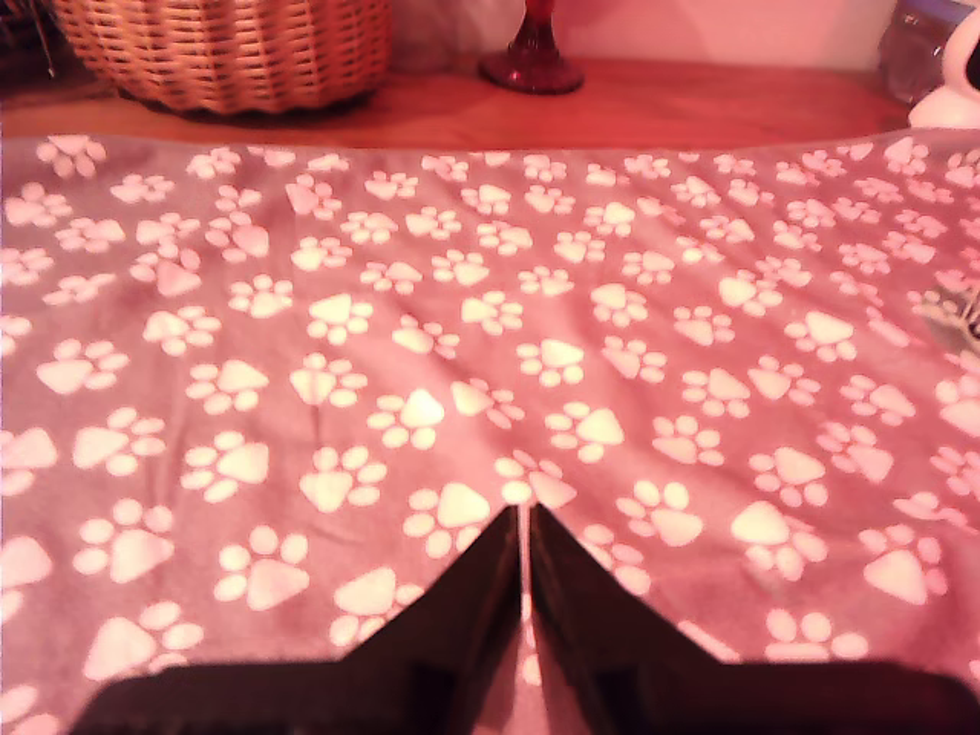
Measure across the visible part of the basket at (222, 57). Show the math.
Real span ≈ 20.4 cm
Edges: (78, 56), (389, 56)
Span in pixels = 389 - 78 = 311 px
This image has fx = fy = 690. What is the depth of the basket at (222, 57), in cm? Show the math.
Distance = focal length × real span / span in pixels = 690 × 20.4 / 311 = 45.3 cm
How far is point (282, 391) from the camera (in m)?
0.295
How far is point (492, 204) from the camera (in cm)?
43.1
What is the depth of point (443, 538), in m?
0.249
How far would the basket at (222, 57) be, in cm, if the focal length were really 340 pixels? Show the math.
Distance = focal length × real span / span in pixels = 340 × 20.4 / 311 = 22.3 cm
